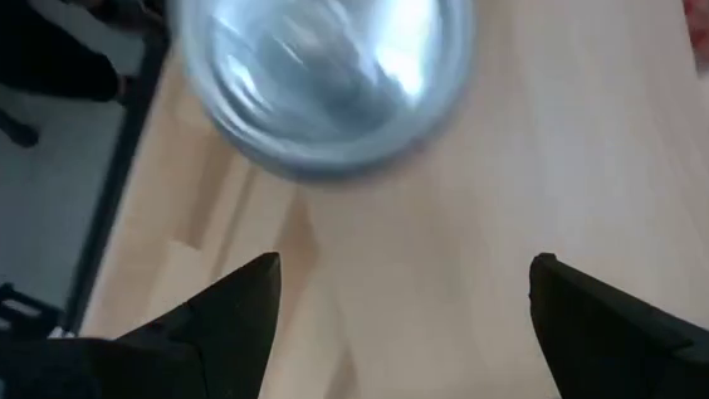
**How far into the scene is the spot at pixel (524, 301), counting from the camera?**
Somewhere near 19.7cm.

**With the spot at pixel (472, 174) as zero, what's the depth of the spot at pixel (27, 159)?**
Roughly 101.8cm farther from the camera.

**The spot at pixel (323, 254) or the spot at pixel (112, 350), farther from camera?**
The spot at pixel (323, 254) is farther.

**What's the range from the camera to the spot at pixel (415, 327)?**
Roughly 20.3cm from the viewpoint.

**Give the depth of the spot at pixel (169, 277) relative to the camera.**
Roughly 36.2cm from the viewpoint.

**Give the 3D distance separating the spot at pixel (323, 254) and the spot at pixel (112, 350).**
About 16.0cm, straight-line.

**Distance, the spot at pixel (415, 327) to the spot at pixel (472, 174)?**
The distance is about 8.2cm.

